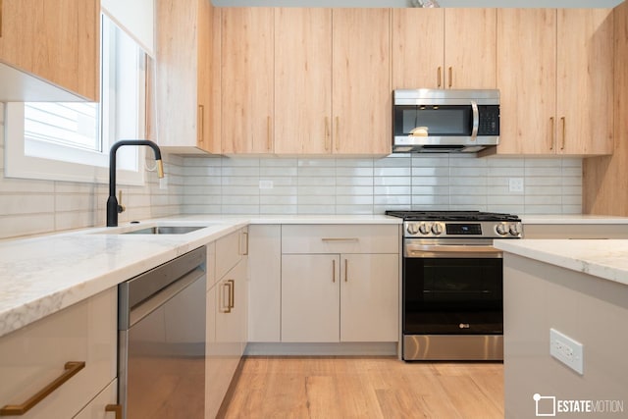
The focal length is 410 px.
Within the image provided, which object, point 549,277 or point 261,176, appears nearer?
point 549,277

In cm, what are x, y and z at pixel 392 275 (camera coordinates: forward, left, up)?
(257, -50, -42)

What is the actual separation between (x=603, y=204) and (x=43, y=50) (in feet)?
11.4

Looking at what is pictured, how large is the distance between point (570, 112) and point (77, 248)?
3137 millimetres

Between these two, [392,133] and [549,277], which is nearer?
[549,277]

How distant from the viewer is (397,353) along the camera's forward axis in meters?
2.61

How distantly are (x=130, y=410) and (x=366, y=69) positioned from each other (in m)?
2.52

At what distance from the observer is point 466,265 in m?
2.54

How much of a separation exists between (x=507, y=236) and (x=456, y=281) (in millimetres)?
420

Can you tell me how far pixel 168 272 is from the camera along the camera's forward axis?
1115 millimetres

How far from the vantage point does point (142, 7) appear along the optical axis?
2320 mm

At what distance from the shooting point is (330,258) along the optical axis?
101 inches

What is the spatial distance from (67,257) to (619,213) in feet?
11.0

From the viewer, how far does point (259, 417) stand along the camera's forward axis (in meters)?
1.88

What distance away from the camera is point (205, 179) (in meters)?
3.20

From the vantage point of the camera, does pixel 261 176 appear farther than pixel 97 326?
Yes

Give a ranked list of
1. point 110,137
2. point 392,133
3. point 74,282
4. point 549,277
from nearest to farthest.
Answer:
point 74,282 < point 549,277 < point 110,137 < point 392,133

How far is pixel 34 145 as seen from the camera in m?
1.58

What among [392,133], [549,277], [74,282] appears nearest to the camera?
[74,282]

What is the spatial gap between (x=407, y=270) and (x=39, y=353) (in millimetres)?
2181

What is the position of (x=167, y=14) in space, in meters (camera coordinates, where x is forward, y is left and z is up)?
(2.53, 0.91, 1.21)

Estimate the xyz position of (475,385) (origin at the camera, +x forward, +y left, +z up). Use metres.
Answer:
(2.22, -0.88, -0.96)

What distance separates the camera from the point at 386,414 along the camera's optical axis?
190cm
